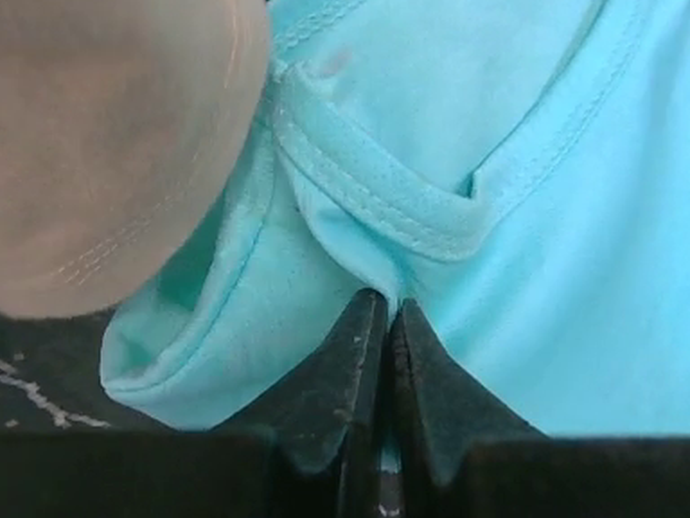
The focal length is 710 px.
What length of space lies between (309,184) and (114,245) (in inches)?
1.54

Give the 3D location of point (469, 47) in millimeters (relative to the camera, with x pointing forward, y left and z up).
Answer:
(170, -31, 52)

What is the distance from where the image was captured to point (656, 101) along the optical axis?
202mm

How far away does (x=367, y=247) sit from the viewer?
0.147 metres

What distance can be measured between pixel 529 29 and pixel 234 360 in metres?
0.110

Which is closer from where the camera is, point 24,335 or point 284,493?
point 284,493

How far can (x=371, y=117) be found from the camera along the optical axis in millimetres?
158

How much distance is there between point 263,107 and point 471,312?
67 mm

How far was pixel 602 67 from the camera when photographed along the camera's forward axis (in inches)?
7.14

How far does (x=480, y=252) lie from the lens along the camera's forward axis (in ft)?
0.532

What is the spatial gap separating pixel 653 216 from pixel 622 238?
20 millimetres

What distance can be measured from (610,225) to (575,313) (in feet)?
0.085

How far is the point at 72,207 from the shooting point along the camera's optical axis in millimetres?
117

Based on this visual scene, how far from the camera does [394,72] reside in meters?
0.162

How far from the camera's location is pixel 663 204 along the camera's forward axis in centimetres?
21.3

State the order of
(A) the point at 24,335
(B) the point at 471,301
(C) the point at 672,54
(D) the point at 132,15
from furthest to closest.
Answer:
(A) the point at 24,335
(C) the point at 672,54
(B) the point at 471,301
(D) the point at 132,15

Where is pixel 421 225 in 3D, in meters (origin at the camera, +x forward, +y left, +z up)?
(0.147, -0.016, 0.007)

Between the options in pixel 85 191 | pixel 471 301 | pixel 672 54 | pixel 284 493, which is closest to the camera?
pixel 284 493

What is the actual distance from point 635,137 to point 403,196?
0.087m

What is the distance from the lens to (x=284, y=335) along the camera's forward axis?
0.150m

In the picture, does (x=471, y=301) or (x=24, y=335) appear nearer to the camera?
(x=471, y=301)

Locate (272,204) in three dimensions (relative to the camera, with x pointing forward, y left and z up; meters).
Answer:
(0.151, 0.015, 0.012)

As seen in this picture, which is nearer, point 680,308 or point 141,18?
point 141,18
